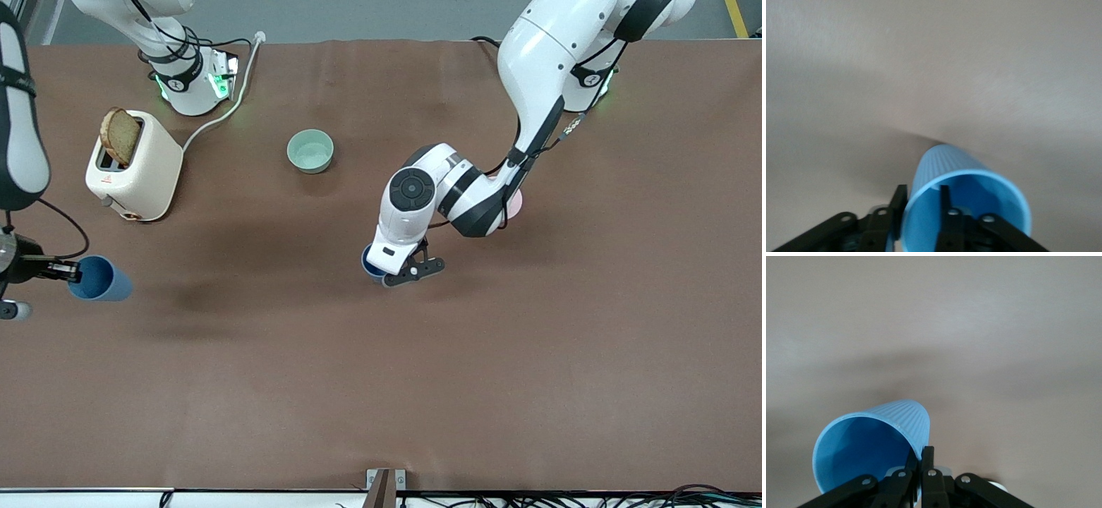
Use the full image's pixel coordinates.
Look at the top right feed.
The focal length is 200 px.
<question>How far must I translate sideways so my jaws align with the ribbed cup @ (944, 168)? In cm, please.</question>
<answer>1.6 cm right</answer>
